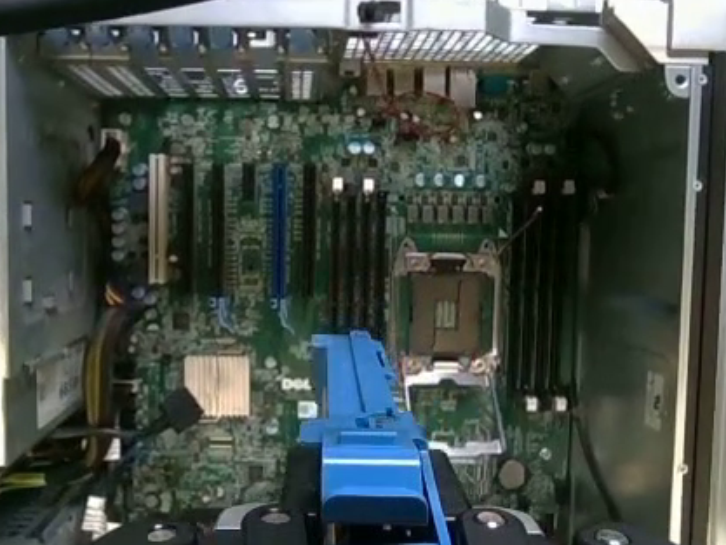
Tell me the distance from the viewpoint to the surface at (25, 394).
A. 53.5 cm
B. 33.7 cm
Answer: B.
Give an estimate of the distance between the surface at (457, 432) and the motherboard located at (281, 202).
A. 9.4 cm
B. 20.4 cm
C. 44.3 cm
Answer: B.
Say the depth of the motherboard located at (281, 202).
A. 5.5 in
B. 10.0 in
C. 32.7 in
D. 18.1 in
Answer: D.
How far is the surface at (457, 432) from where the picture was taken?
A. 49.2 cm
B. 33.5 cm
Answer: A.
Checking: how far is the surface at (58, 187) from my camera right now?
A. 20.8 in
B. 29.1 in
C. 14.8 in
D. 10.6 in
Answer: C.
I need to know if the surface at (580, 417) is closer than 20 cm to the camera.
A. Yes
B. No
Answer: B.
